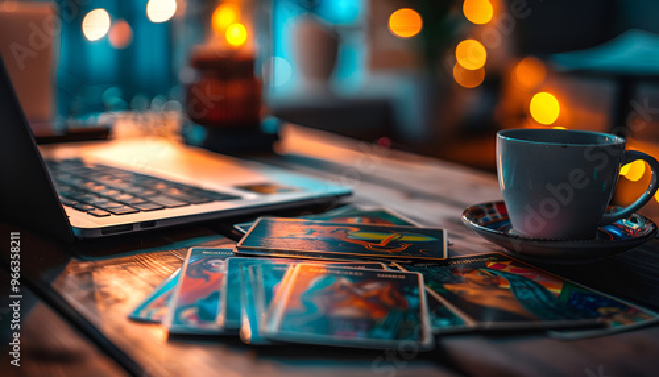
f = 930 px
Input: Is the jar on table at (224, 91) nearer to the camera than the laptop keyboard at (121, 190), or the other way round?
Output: laptop keyboard
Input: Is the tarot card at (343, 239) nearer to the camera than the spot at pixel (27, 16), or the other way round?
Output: tarot card at (343, 239)
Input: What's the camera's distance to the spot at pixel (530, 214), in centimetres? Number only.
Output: 52.9
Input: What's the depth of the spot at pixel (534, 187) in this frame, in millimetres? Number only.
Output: 520
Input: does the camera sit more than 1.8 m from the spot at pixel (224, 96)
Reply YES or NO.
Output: NO
